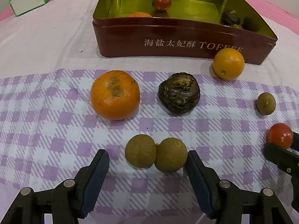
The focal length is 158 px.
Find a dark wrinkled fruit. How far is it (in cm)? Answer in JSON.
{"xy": [178, 93], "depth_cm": 12.8}
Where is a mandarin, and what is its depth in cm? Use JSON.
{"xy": [115, 95], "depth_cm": 11.4}
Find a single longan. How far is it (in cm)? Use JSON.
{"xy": [266, 103], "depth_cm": 13.1}
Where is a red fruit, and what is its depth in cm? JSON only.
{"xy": [161, 2], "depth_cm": 20.0}
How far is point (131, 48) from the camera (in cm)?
16.0
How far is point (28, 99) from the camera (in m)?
0.142
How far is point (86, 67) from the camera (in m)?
0.162
